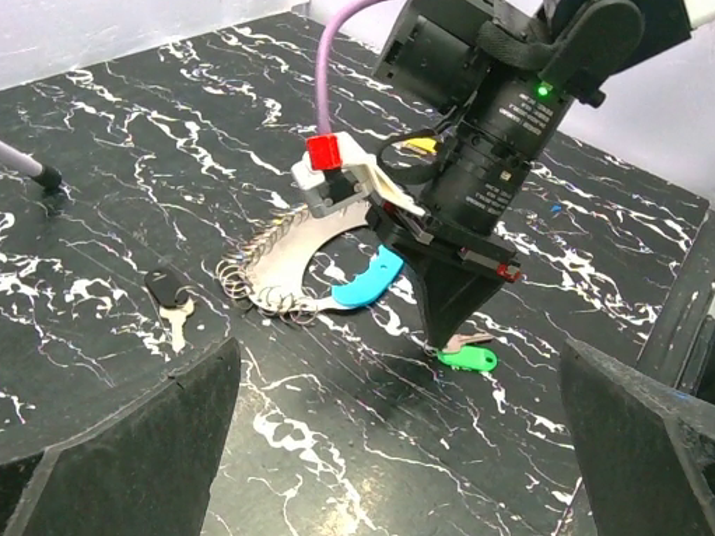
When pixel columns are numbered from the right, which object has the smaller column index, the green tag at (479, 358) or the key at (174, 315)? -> The green tag.
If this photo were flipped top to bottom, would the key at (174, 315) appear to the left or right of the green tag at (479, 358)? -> Left.
